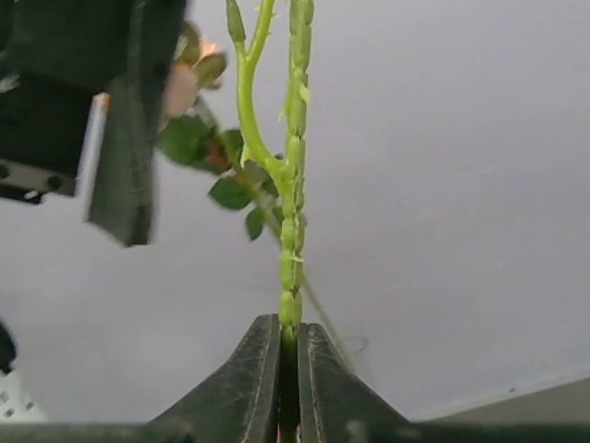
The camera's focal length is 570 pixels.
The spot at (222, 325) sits 30 inches from the camera.
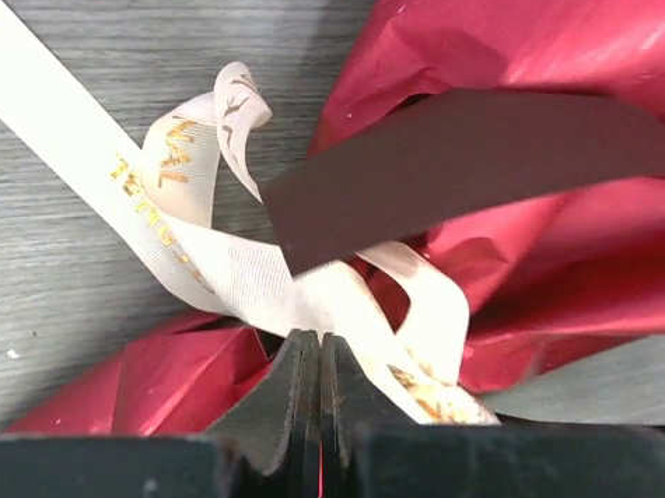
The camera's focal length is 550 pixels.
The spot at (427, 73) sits 6 inches from the camera.
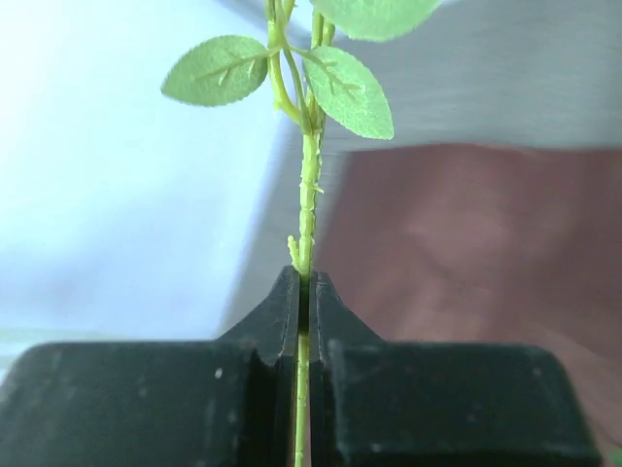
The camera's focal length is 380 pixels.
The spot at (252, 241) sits 25 inches from the camera.
